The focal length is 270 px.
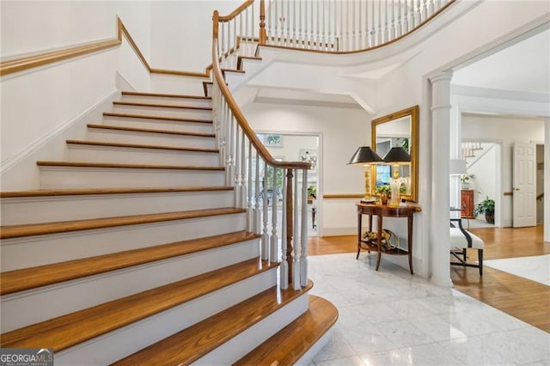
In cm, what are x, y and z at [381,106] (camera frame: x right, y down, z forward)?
(152, -109, 393)

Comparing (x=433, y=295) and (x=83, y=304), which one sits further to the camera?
(x=433, y=295)

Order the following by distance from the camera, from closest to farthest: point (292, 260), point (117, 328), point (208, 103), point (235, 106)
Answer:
point (117, 328) → point (292, 260) → point (235, 106) → point (208, 103)

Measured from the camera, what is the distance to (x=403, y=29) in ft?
11.1

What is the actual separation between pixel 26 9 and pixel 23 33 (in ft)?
0.52

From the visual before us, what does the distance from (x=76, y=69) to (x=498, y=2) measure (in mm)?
3462

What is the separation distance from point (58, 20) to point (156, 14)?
2.99m

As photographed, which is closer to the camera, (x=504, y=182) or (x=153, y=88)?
(x=153, y=88)

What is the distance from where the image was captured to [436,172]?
2922 mm

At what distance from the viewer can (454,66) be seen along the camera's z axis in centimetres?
271

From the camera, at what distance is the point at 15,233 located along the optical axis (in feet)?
3.91

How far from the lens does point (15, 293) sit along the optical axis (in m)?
1.03

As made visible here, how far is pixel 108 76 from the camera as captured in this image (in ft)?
9.39

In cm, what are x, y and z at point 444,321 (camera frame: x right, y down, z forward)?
(133, 109, 215)

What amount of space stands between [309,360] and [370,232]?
97.1 inches

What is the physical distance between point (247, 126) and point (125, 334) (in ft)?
4.81

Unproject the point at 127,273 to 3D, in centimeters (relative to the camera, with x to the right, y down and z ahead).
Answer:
(-72, 44, 134)

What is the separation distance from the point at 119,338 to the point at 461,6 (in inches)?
141

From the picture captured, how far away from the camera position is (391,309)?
2361 mm

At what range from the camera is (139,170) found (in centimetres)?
206

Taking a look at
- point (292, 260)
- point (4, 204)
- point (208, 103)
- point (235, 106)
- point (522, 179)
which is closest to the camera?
point (4, 204)

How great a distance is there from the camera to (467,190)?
25.3ft
